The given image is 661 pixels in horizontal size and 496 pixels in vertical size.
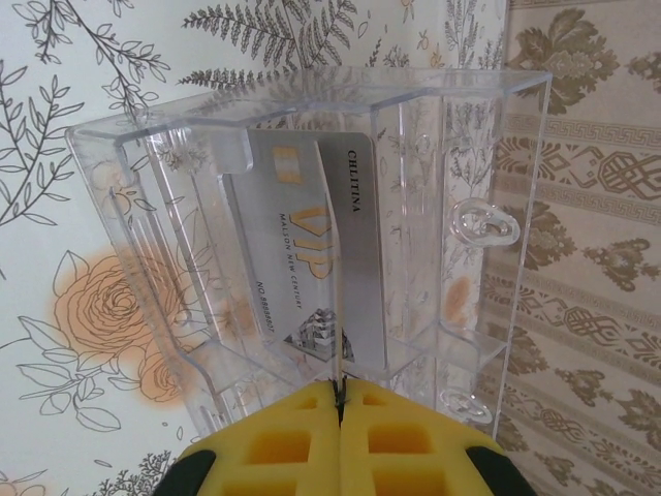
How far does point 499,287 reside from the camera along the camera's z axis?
0.405 m

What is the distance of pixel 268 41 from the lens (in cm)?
15.5

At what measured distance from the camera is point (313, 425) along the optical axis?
70 mm

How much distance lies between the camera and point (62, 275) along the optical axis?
5.18 inches

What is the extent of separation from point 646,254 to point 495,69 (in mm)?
179

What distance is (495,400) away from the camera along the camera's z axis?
0.482 meters

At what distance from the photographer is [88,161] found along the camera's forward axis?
12.6cm

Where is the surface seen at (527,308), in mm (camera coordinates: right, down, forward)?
(191, 60, 395)

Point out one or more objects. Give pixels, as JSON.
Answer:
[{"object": "sheeny silver card", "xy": [362, 269]}, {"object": "glossy clear plastic tray", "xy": [485, 155]}]

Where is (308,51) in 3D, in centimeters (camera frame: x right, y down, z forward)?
(-1.1, -8.2, 16.8)

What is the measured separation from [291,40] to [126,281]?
0.113 metres

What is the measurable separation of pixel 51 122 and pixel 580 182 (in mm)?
334

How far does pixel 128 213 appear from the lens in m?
0.140

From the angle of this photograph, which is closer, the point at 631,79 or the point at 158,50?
the point at 158,50

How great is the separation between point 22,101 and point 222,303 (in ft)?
0.332

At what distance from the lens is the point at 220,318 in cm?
18.1

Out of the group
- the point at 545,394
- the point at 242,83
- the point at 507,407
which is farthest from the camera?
the point at 507,407

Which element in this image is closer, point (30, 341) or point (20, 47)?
point (20, 47)
